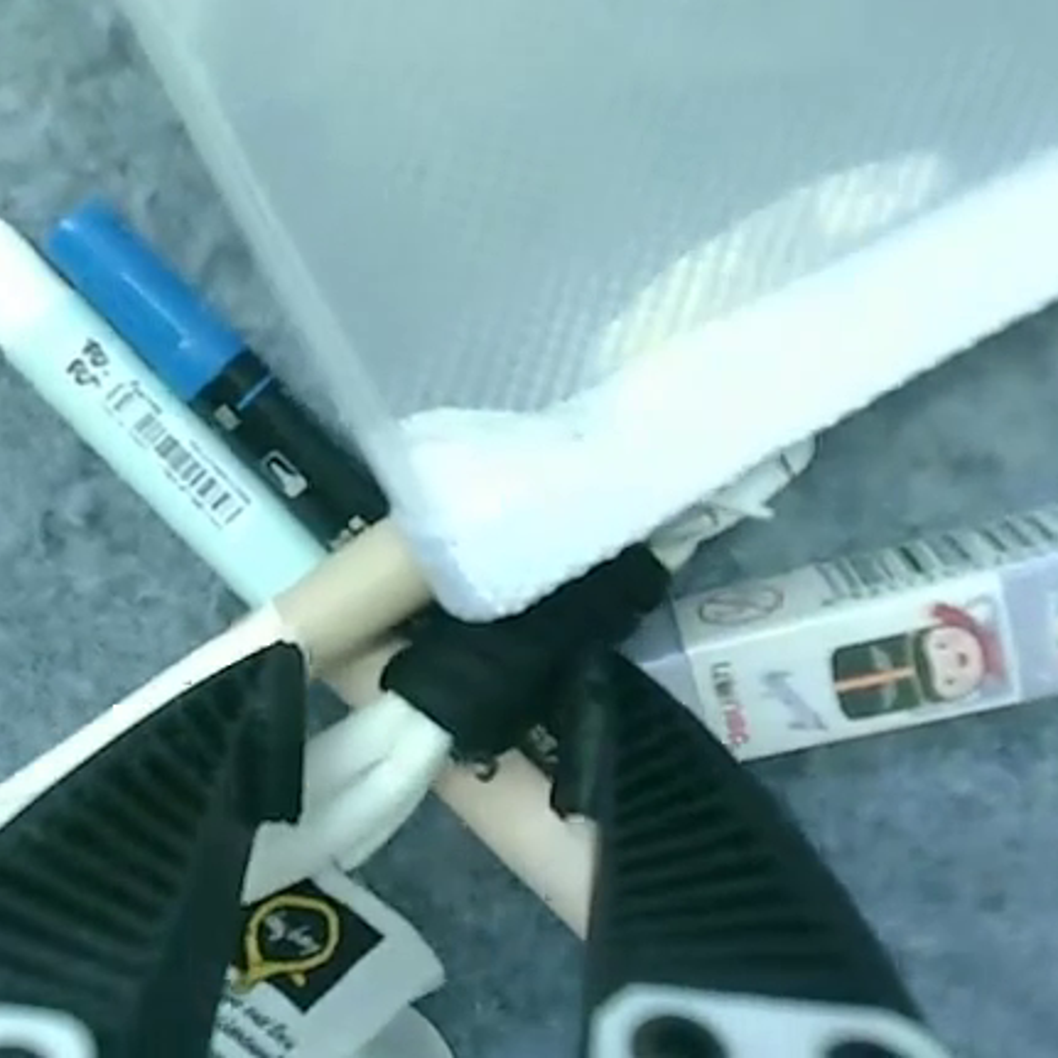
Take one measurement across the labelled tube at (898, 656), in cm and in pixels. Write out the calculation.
Physical size ≈ 2.0 cm
Edges: (875, 550), (914, 725)
Size in pixels = √((914 - 875)² + (725 - 550)²) = 179 px
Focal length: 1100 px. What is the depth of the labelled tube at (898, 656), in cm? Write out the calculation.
Depth = focal length × physical size / size in pixels = 1100 × 2.0 / 179 = 12.3 cm
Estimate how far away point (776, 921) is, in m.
0.086
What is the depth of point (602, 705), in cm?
11.2
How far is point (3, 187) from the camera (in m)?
0.135
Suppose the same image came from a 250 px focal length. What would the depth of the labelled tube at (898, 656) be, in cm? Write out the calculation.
Depth = focal length × physical size / size in pixels = 250 × 2.0 / 179 = 2.8 cm
